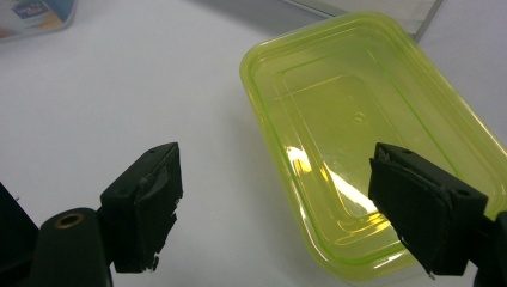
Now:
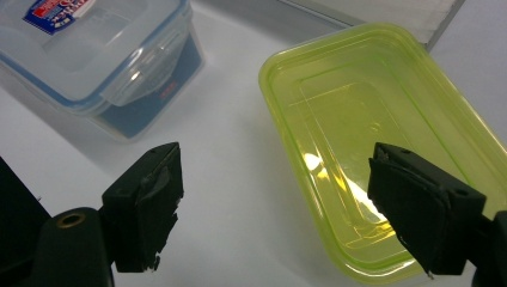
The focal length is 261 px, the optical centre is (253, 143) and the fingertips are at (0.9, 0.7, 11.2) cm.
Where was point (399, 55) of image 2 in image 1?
[387, 46]
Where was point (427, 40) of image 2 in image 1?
[415, 30]
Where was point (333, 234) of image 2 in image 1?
[316, 231]
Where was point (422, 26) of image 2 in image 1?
[410, 17]
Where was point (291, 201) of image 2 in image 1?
[274, 196]
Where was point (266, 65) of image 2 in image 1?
[247, 56]
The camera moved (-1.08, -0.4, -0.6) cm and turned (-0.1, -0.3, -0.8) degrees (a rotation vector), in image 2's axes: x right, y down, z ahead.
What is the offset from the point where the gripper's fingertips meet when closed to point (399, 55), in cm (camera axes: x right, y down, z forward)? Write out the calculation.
Same point in image 1: (387, 46)
Lens distortion: small
With the camera's turn undone = (387, 46) rotated by (0.1, 0.3, 0.8) degrees = (390, 47)
Shift in x = 390 - 399 = -9 px, too small to triangulate
Depth ≈ 17.5 cm
Right of the camera ≈ 10.0 cm
Down from the camera ≈ -5.9 cm
Offset = (right, down, depth) - fingertips = (10.0, -5.9, 17.5) - (0.9, 0.7, 11.2) = (9.1, -6.6, 6.3) cm
Between the fingers? no
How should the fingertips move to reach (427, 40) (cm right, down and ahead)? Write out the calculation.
Same point in image 1: (415, 30)
Lens distortion: small
With the camera's turn undone = (415, 30) rotated by (0.1, 0.3, 0.8) degrees = (419, 31)
Shift in y = 31 - 40 = -9 px, too small to triangulate
Depth ≈ 21.8 cm
Right of the camera ≈ 14.7 cm
Down from the camera ≈ -8.7 cm
Offset = (right, down, depth) - fingertips = (14.7, -8.7, 21.8) - (0.9, 0.7, 11.2) = (13.8, -9.4, 10.6) cm
Between the fingers? no
